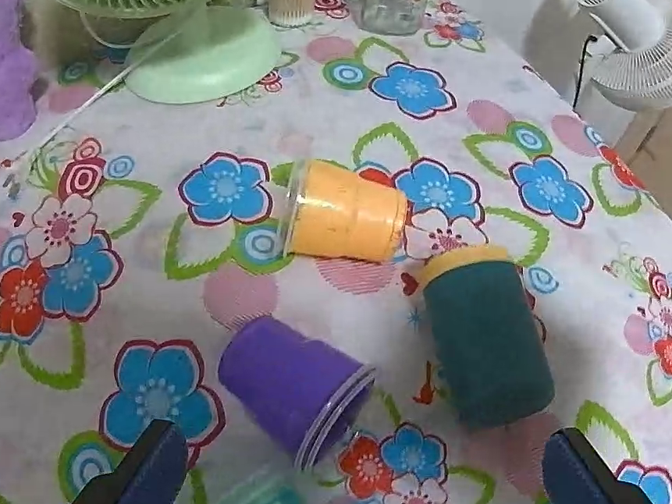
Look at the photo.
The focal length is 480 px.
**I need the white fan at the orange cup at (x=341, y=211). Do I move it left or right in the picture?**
left

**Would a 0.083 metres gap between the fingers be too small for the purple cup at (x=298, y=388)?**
Nope

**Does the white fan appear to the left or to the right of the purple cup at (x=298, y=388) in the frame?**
right

